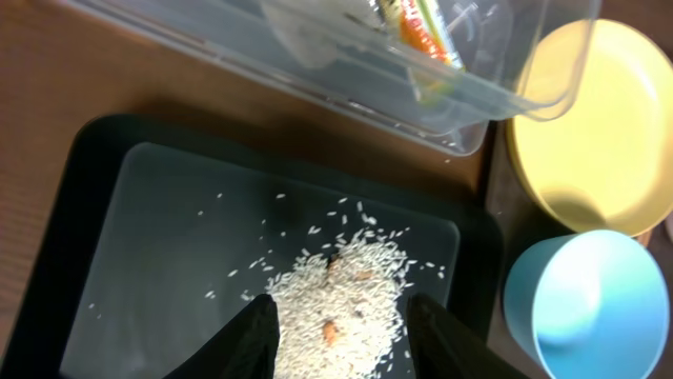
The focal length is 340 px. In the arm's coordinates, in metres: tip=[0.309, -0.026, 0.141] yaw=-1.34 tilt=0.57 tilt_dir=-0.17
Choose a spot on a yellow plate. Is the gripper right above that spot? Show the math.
Yellow plate: pixel (592, 157)
Spot straight below the gripper: (285, 251)
Gap right in the picture ≈ 0.265 m
Gap up in the picture ≈ 0.078 m
Picture right, in the arm's axes = (cos(yaw), sin(yaw)) = (cos(-1.34), sin(-1.34)) = (0.229, -0.973)
Picture up, in the arm's axes = (-sin(yaw), cos(yaw)) = (0.973, 0.229)
Move = gap right × picture right + gap up × picture up = 0.265 × (0.229, -0.973) + 0.078 × (0.973, 0.229) = (0.137, -0.240) m
Target = tip + move = (0.309, -0.026) + (0.137, -0.240) = (0.446, -0.266) m
Length of the move = √(0.137² + (-0.240)²) = 0.276 m
Lined up (within 0.02 m)? 0.276 ≥ 0.02, so no
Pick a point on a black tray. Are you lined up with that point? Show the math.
Black tray: pixel (150, 170)
Spot straight below the gripper: (285, 251)
Gap right in the picture ≈ -0.089 m
Gap up in the picture ≈ 0.054 m
Picture right, in the arm's axes = (cos(yaw), sin(yaw)) = (cos(-1.34), sin(-1.34)) = (0.229, -0.973)
Picture up, in the arm's axes = (-sin(yaw), cos(yaw)) = (0.973, 0.229)
Move = gap right × picture right + gap up × picture up = -0.089 × (0.229, -0.973) + 0.054 × (0.973, 0.229) = (0.032, 0.099) m
Target = tip + move = (0.309, -0.026) + (0.032, 0.099) = (0.341, 0.073) m
Length of the move = √(0.032² + 0.099²) = 0.104 m
Lined up (within 0.02 m)? 0.104 ≥ 0.02, so no
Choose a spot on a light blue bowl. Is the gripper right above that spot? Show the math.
Light blue bowl: pixel (587, 294)
Spot straight below the gripper: (285, 251)
Gap right in the picture ≈ 0.253 m
Gap up in the picture ≈ -0.040 m
Picture right, in the arm's axes = (cos(yaw), sin(yaw)) = (cos(-1.34), sin(-1.34)) = (0.229, -0.973)
Picture up, in the arm's axes = (-sin(yaw), cos(yaw)) = (0.973, 0.229)
Move = gap right × picture right + gap up × picture up = 0.253 × (0.229, -0.973) + (-0.040) × (0.973, 0.229) = (0.019, -0.255) m
Target = tip + move = (0.309, -0.026) + (0.019, -0.255) = (0.328, -0.281) m
Length of the move = √(0.019² + (-0.255)²) = 0.256 m
Lined up (within 0.02 m)? 0.256 ≥ 0.02, so no
